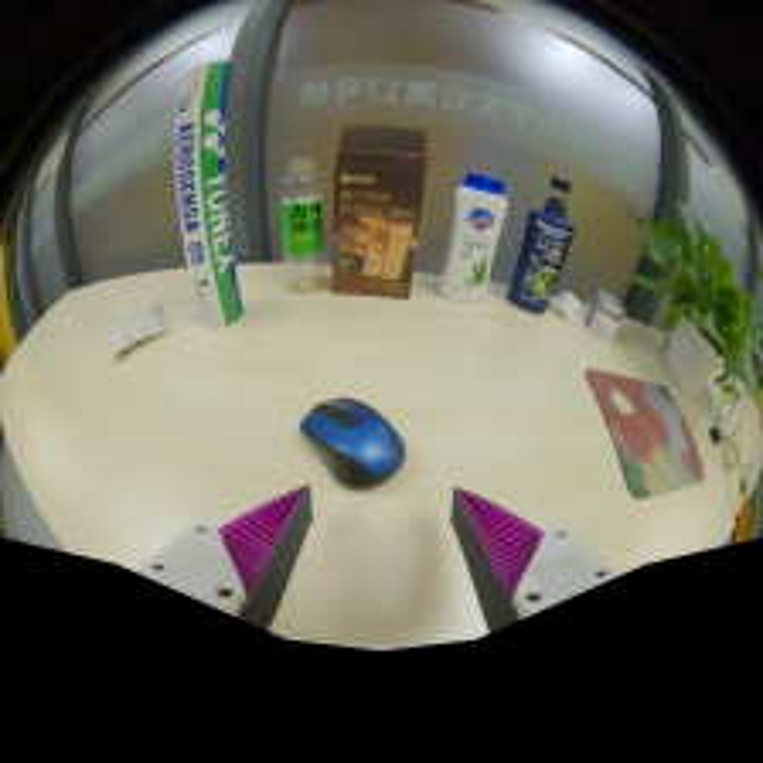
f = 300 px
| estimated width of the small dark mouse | 5.5 cm |
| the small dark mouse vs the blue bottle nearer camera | the small dark mouse |
